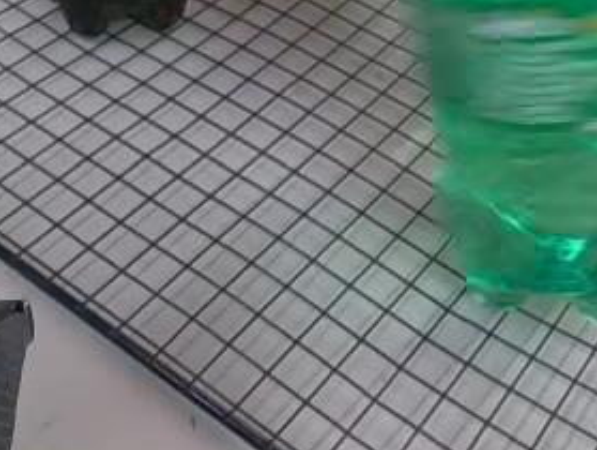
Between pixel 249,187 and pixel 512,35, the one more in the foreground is pixel 512,35.
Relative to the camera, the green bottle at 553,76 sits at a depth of 181 millimetres.
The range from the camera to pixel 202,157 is 269 millimetres.
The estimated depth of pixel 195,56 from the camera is 300 millimetres.
